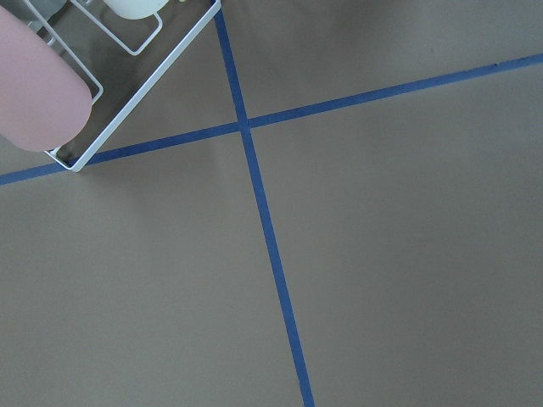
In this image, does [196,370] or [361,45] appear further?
[361,45]

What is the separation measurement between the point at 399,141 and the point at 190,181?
0.212 metres

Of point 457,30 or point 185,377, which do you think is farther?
point 457,30

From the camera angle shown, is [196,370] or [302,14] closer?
[196,370]

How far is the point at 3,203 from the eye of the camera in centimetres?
38.7

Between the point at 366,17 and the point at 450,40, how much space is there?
90mm

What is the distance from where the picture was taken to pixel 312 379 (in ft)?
1.235

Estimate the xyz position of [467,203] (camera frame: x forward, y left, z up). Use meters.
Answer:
(0.391, -0.194, 0.003)

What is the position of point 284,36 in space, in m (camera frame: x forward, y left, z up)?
(0.404, -0.013, 0.174)

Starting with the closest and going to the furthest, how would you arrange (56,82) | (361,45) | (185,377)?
(56,82), (185,377), (361,45)

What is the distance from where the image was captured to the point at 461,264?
0.387 m

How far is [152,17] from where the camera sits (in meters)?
0.400

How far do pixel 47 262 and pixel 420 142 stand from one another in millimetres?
386

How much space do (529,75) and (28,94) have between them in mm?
458

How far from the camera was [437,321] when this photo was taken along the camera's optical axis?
1.253 feet

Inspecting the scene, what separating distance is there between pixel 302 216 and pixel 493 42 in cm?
26.7

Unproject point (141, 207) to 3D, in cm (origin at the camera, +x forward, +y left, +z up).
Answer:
(38.8, 12.8, -0.1)

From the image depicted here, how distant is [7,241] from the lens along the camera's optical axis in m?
0.384

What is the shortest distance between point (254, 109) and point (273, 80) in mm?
37

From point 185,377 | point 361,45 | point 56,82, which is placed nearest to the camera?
point 56,82

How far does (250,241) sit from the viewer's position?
38.7cm

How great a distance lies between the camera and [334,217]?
38.9 centimetres

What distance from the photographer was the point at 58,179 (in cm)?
38.9
